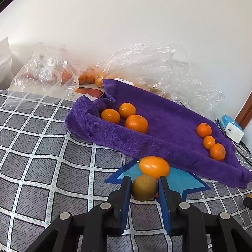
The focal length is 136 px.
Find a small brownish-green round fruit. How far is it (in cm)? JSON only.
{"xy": [144, 187], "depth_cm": 11.0}
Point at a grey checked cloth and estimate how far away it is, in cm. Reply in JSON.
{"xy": [36, 169], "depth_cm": 11.6}
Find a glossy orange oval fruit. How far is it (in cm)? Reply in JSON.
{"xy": [154, 167], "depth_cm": 16.9}
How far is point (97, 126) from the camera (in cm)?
17.2
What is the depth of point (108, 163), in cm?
17.1
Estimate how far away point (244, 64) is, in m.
0.42
